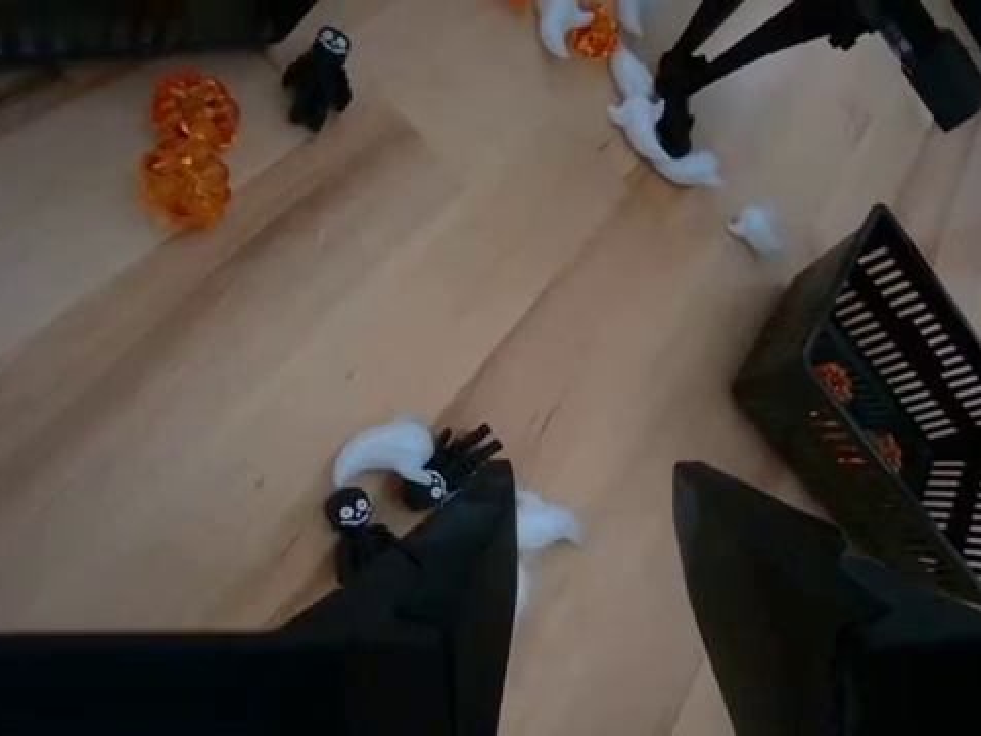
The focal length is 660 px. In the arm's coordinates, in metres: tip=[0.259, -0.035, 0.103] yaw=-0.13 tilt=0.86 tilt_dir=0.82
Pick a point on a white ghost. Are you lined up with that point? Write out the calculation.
White ghost: at (389, 444)
Going straight down, the gripper lands at: (373, 535)
Gap right in the picture ≈ 0.001 m
Gap up in the picture ≈ 0.026 m
Picture right, in the arm's axes = (cos(yaw), sin(yaw)) = (cos(-0.13), sin(-0.13)) = (0.992, -0.130)
Picture up, in the arm's axes = (-sin(yaw), cos(yaw)) = (0.130, 0.992)
Move = gap right × picture right + gap up × picture up = 0.001 × (0.992, -0.130) + 0.026 × (0.130, 0.992) = (0.004, 0.026) m
Target = tip + move = (0.259, -0.035) + (0.004, 0.026) = (0.263, -0.009) m
Distance to move = √(0.004² + 0.026²) = 0.026 m
Lined up (within 0.02 m)? 0.026 ≥ 0.02, so no
